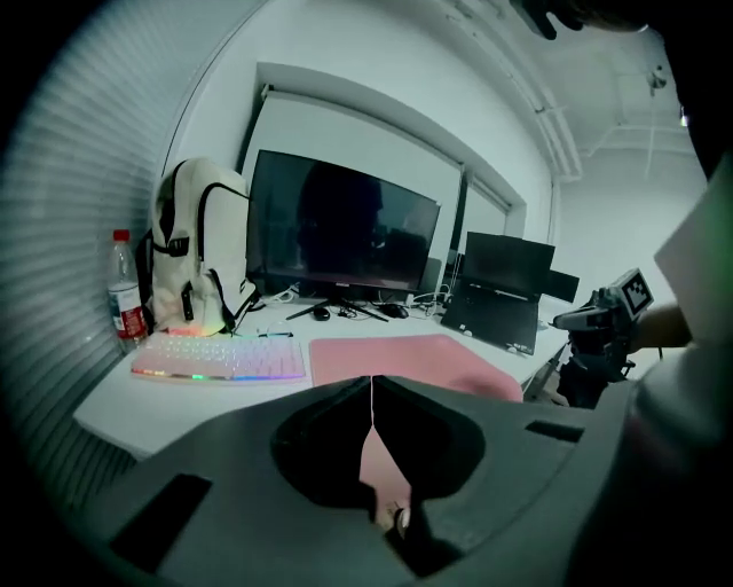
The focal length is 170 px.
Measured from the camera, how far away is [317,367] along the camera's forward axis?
31.1 centimetres

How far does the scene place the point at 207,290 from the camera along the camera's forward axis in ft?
0.90

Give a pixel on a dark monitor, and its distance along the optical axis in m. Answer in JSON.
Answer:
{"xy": [340, 239], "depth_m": 0.509}

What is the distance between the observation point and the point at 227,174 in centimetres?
30.2

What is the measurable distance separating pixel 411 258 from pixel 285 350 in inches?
19.95

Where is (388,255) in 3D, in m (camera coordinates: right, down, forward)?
(0.073, -0.129, 0.582)

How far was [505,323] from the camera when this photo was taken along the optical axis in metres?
0.55

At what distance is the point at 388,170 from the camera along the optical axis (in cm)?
83.1

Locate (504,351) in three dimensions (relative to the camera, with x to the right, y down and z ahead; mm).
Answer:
(470, 202, 487)

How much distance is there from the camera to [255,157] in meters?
0.58

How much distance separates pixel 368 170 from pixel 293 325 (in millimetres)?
830

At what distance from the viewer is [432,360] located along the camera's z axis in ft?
1.30

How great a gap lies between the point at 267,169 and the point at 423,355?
0.64 meters

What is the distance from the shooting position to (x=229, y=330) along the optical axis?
32.7 cm

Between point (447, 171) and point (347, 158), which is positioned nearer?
point (347, 158)

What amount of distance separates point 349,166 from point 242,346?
2.920 feet

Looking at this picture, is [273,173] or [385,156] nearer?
[273,173]

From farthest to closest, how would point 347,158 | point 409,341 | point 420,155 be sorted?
1. point 420,155
2. point 347,158
3. point 409,341
